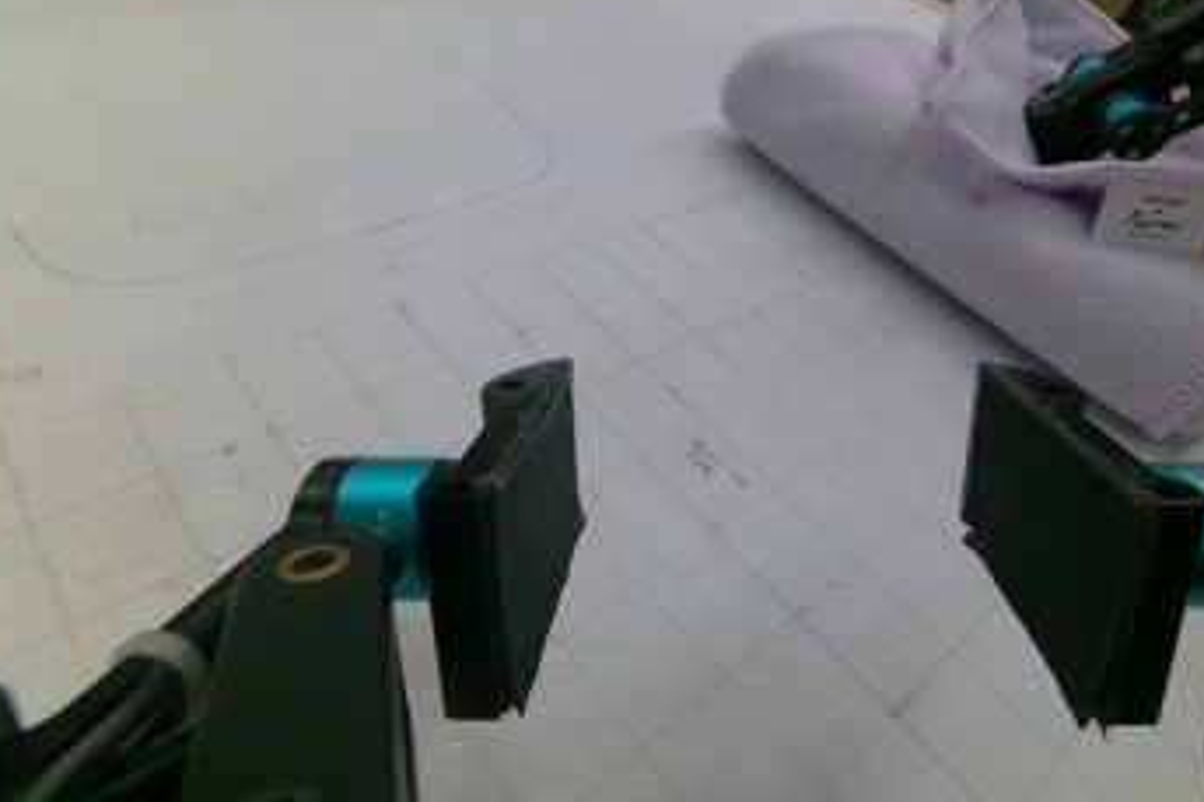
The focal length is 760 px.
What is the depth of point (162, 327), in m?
0.167
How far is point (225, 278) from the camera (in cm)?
18.3
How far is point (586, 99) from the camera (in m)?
0.289
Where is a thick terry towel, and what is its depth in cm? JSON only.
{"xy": [883, 110], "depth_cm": 23.7}
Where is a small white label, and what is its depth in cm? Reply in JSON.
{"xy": [1160, 218], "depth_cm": 19.7}
